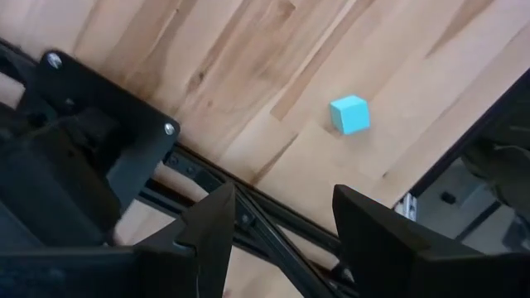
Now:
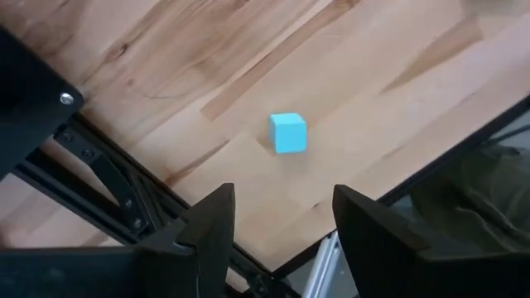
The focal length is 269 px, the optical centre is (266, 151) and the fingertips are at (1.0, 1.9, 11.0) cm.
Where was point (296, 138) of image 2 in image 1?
[359, 117]
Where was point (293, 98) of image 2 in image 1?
[348, 82]
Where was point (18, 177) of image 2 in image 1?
[140, 201]
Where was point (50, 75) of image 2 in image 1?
[154, 113]
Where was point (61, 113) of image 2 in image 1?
[165, 143]
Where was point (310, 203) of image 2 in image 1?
[379, 173]
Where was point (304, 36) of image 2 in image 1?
[347, 26]
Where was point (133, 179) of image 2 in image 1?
[229, 184]
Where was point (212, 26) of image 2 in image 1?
[269, 37]
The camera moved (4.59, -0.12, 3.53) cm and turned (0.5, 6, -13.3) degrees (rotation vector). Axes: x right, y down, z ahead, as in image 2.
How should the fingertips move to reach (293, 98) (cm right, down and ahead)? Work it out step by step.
Same point in image 1: (348, 82)
Lens distortion: small
With the camera's turn undone = (348, 82) rotated by (-0.5, -6, 13.3) degrees = (331, 103)
Disparity in x = 331 − 293 = 38 px
Pixels from centre = 331 − 266 = 65 px
Depth = (focal length × move right − pixels from centre × move ahead) / disparity = (269 × 4.59 − 65 × 3.53) / 38 = (1234.71 − 229.45) / 38 = 1005.26 / 38 = 26.5 cm
Right of the camera = (x − centre x) × depth / focal length = (293 − 266) × 26.5 / 269 = 2.7 cm
Down from the camera = (y − centre y) × depth / focal length = (98 − 151) × 26.5 / 269 = -5.2 cm
From the fingertips = (right, down, depth) − fingertips = (2.7, -5.2, 26.5) − (1.0, 1.9, 11.0) = (1.7, -7.1, 15.5) cm
If I closed now, would that point be between the fingertips? no
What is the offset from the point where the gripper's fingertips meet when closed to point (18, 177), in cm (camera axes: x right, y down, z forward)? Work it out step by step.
Same point in image 1: (140, 201)
Lens distortion: small
With the camera's turn undone = (140, 201) rotated by (-0.5, -6, 13.3) degrees = (95, 171)
Disparity in x = 95 − 18 = 77 px
Pixels from centre = 95 − 266 = -171 px
Depth = (focal length × move right − pixels from centre × move ahead) / disparity = (269 × 4.59 − (-171) × 3.53) / 77 = (1234.71 − (-603.63)) / 77 = 1838.34 / 77 = 23.9 cm
Right of the camera ≈ -22.4 cm
Down from the camera ≈ 2.3 cm
From the fingertips = (right, down, depth) − fingertips = (-22.4, 2.3, 23.9) − (1.0, 1.9, 11.0) = (-23.4, 0.4, 12.9) cm
If I closed now, would that point be between the fingertips? no
